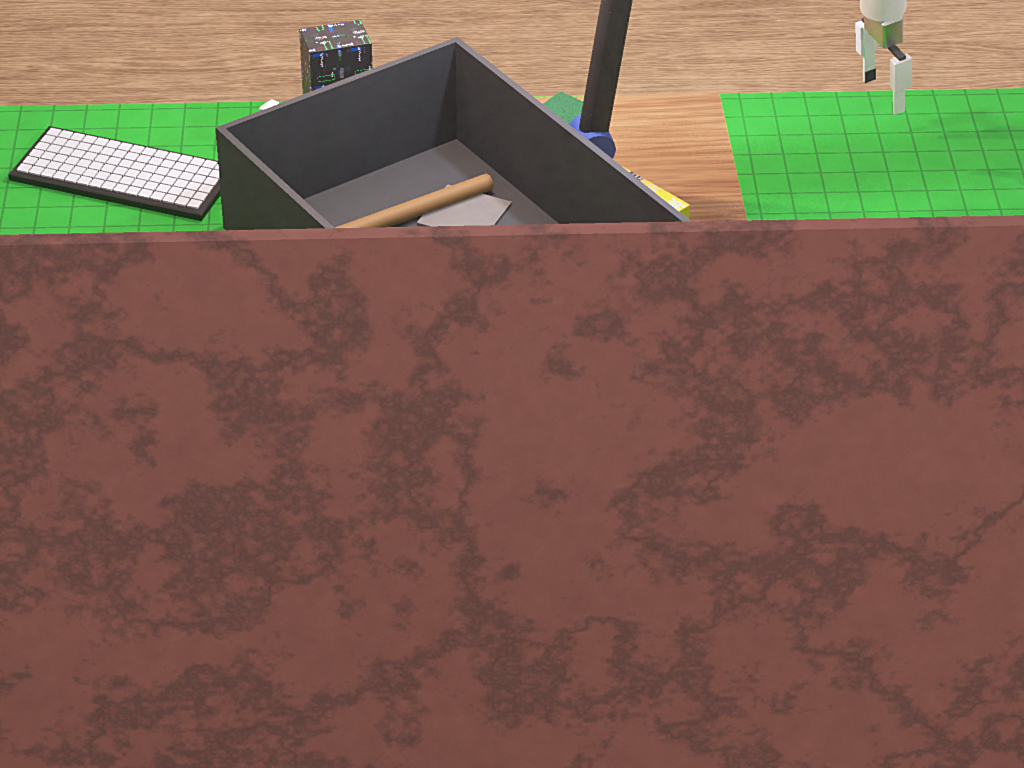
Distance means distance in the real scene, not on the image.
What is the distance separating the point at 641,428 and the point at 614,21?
67.7cm

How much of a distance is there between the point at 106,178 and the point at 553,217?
642 millimetres

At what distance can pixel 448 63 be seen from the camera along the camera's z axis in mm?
3898

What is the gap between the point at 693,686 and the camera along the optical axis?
3.579 meters

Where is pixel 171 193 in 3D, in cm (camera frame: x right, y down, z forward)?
(-48.2, -27.0, 385.9)

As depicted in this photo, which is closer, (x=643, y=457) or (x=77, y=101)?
(x=643, y=457)

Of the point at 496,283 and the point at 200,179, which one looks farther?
the point at 200,179

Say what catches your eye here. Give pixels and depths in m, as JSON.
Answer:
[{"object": "keyboard", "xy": [121, 173], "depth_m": 3.896}]

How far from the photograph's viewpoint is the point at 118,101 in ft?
16.887

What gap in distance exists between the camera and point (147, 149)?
3942mm

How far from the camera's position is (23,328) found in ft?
10.351

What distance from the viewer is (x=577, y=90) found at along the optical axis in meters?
5.183

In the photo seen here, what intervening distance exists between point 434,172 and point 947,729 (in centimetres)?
107.1

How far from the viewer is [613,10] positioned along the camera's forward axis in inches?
144.88

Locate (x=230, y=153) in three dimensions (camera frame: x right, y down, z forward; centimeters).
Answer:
(-38.3, -31.4, 370.6)

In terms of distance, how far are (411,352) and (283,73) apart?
212.3 cm

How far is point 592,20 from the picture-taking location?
5.374 m
